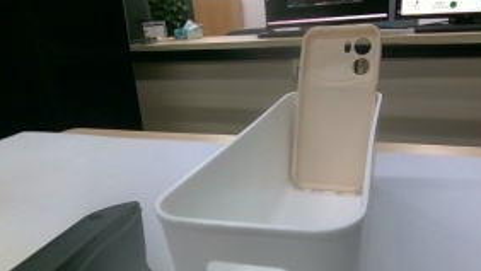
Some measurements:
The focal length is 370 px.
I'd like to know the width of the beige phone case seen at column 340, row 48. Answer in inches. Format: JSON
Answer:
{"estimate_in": 3.2}
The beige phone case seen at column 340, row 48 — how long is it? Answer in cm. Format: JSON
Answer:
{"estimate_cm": 16.9}
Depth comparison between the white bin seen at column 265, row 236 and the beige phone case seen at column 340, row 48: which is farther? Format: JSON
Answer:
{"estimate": "beige phone case"}
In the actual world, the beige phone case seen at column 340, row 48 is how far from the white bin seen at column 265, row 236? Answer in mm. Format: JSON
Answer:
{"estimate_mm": 292}
